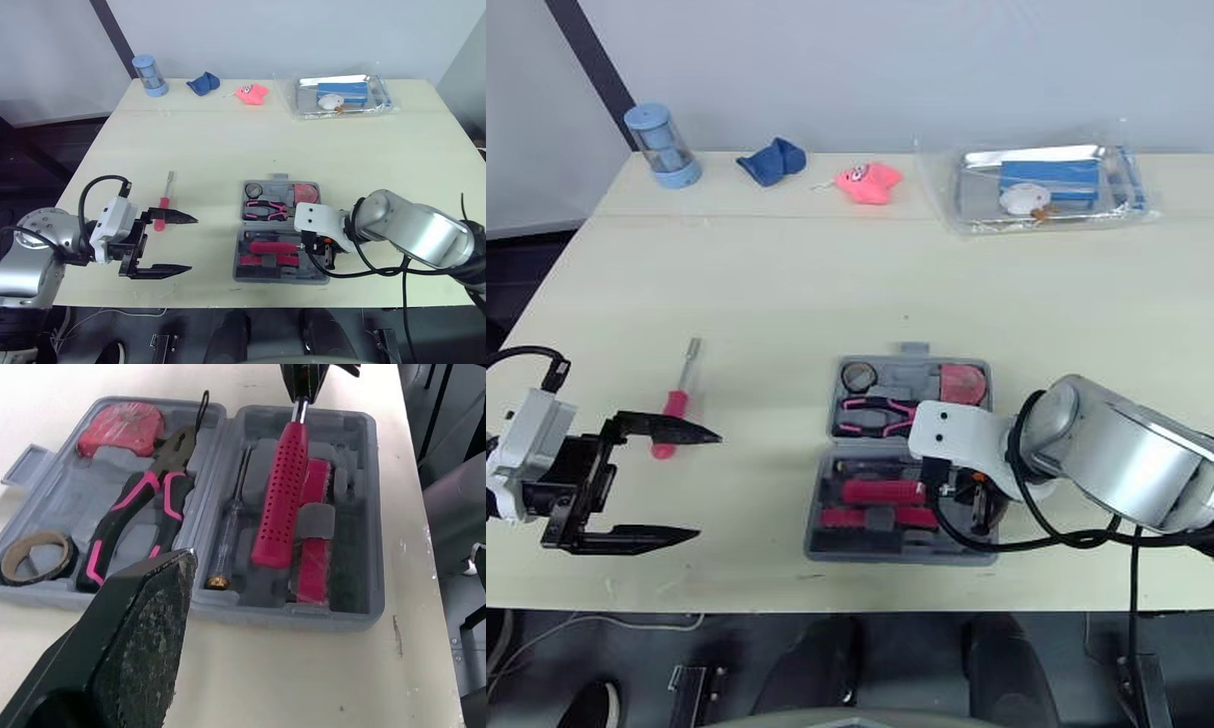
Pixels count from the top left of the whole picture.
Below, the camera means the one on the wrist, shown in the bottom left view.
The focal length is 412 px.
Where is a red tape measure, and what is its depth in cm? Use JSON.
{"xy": [121, 428], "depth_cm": 32.3}
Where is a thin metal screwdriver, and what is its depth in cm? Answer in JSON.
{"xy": [232, 505], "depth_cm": 27.7}
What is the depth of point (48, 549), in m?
0.252
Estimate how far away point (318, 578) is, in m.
0.238
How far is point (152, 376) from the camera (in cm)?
40.2
